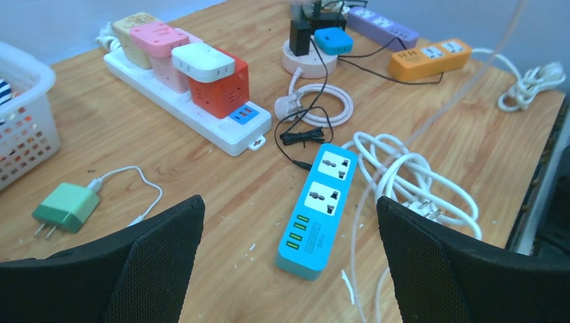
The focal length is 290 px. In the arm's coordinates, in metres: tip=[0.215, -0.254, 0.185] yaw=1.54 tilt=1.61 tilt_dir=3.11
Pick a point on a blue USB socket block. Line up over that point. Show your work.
Blue USB socket block: at (305, 245)
Where the gripper would land: (280, 305)
Gap right in the picture ≈ 0.022 m
Gap up in the picture ≈ 0.046 m
Picture right, in the arm's axes = (cos(yaw), sin(yaw)) = (cos(1.54), sin(1.54)) = (0.031, 1.000)
Picture up, in the arm's axes = (-sin(yaw), cos(yaw)) = (-1.000, 0.031)
Move = gap right × picture right + gap up × picture up = 0.022 × (0.031, 1.000) + 0.046 × (-1.000, 0.031) = (-0.045, 0.023) m
New position = tip + move = (0.215, -0.254) + (-0.045, 0.023) = (0.170, -0.231) m
Length of the move = √((-0.045)² + 0.023²) = 0.051 m
Lined up already (within 0.02 m)? 0.051 ≥ 0.02, so no
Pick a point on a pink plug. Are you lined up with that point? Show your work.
Pink plug: at (155, 37)
Where the gripper would land: (280, 305)
Gap right in the picture ≈ -0.172 m
Gap up in the picture ≈ 0.274 m
Picture right, in the arm's axes = (cos(yaw), sin(yaw)) = (cos(1.54), sin(1.54)) = (0.031, 1.000)
Picture up, in the arm's axes = (-sin(yaw), cos(yaw)) = (-1.000, 0.031)
Move = gap right × picture right + gap up × picture up = -0.172 × (0.031, 1.000) + 0.274 × (-1.000, 0.031) = (-0.279, -0.164) m
New position = tip + move = (0.215, -0.254) + (-0.279, -0.164) = (-0.064, -0.418) m
Length of the move = √((-0.279)² + (-0.164)²) = 0.324 m
Lined up (within 0.02 m)? 0.324 ≥ 0.02, so no
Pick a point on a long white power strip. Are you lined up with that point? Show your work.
Long white power strip: at (234, 132)
Where the gripper would land: (280, 305)
Gap right in the picture ≈ -0.068 m
Gap up in the picture ≈ 0.195 m
Picture right, in the arm's axes = (cos(yaw), sin(yaw)) = (cos(1.54), sin(1.54)) = (0.031, 1.000)
Picture up, in the arm's axes = (-sin(yaw), cos(yaw)) = (-1.000, 0.031)
Move = gap right × picture right + gap up × picture up = -0.068 × (0.031, 1.000) + 0.195 × (-1.000, 0.031) = (-0.197, -0.062) m
New position = tip + move = (0.215, -0.254) + (-0.197, -0.062) = (0.018, -0.316) m
Length of the move = √((-0.197)² + (-0.062)²) = 0.207 m
Lined up (within 0.02 m)? 0.207 ≥ 0.02, so no
